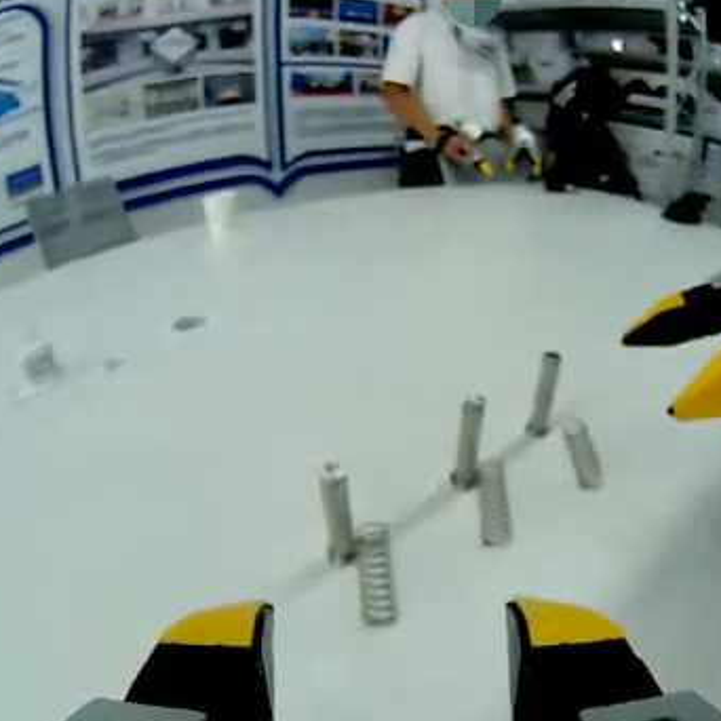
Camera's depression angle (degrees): 30
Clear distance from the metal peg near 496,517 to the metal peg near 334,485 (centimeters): 6
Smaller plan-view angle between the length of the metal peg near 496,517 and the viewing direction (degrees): 12
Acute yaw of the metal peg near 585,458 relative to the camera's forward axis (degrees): 8
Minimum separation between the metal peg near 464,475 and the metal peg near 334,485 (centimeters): 7
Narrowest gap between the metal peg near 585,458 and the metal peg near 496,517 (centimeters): 5
